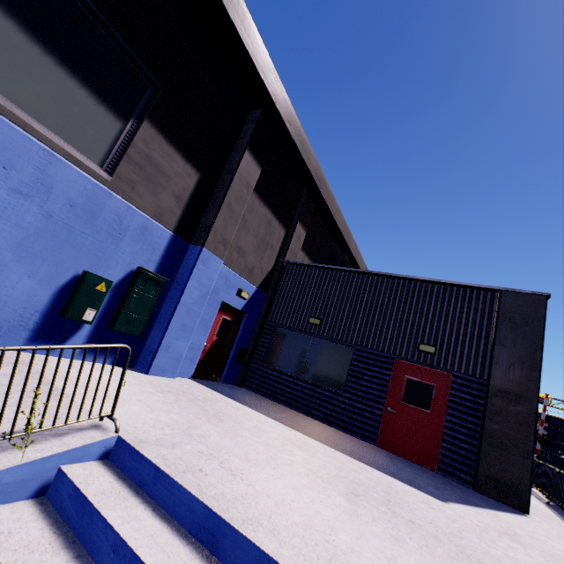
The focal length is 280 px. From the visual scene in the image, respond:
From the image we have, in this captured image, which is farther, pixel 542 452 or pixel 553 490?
pixel 542 452

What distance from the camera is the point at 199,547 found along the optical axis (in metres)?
2.33

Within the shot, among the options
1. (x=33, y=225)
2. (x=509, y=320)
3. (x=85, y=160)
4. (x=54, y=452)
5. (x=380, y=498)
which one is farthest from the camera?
(x=509, y=320)

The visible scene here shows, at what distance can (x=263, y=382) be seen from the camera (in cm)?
999

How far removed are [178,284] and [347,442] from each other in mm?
5961

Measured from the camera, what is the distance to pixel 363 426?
26.6 ft

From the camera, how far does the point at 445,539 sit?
3441mm

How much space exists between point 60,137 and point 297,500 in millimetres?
7031

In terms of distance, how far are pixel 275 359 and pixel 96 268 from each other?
6.44m

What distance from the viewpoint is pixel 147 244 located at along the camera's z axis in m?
6.91

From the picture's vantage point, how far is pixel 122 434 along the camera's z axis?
3.26 meters

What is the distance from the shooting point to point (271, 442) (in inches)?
193

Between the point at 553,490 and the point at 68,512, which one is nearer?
the point at 68,512

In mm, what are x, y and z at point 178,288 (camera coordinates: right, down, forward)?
(-2755, 176, 7504)

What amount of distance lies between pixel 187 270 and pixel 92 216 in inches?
98.3

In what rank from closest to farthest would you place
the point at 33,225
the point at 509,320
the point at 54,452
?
the point at 54,452 < the point at 33,225 < the point at 509,320

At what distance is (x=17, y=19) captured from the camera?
4582 mm

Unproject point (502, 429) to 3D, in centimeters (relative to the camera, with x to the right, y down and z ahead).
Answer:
(518, 346, 661)

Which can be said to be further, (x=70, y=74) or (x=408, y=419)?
(x=408, y=419)

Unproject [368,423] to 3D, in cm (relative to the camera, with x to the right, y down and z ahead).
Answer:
(248, 404, 805)

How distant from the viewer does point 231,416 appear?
5727 millimetres

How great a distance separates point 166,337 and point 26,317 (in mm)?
2747

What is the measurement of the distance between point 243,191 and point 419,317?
21.7ft
